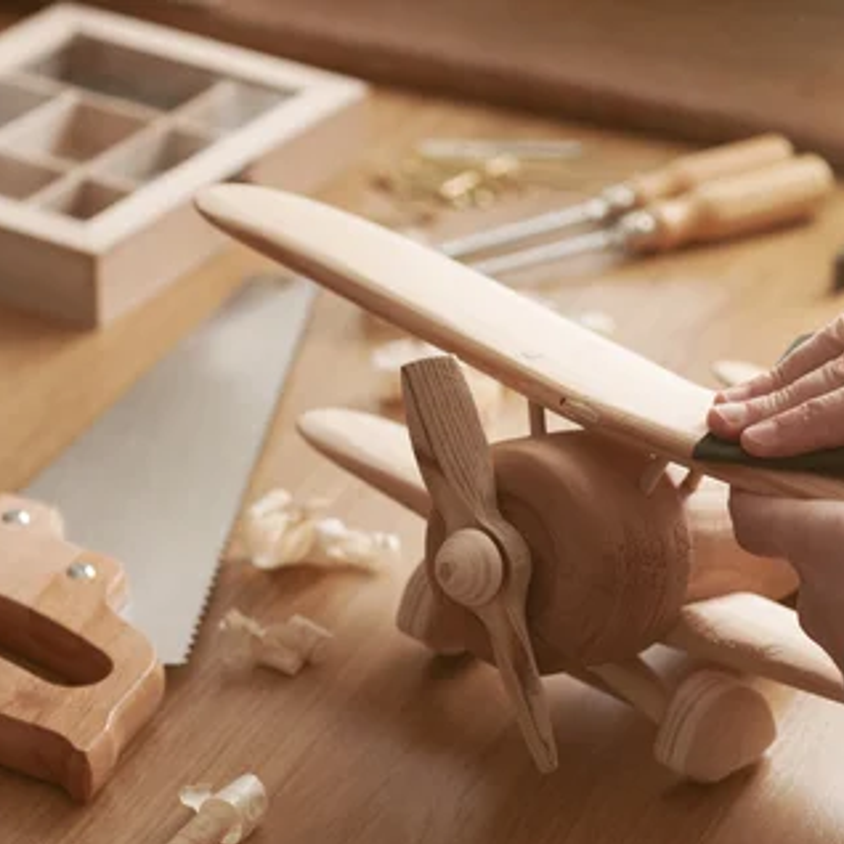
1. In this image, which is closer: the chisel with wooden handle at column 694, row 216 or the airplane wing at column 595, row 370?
airplane wing
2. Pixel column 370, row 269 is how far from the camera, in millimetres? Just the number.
1089
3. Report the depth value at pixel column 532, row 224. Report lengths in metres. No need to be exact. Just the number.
1.38
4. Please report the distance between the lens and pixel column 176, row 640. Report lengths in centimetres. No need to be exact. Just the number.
112
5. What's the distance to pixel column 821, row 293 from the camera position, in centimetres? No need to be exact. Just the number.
136
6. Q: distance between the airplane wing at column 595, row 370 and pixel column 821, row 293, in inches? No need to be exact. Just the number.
13
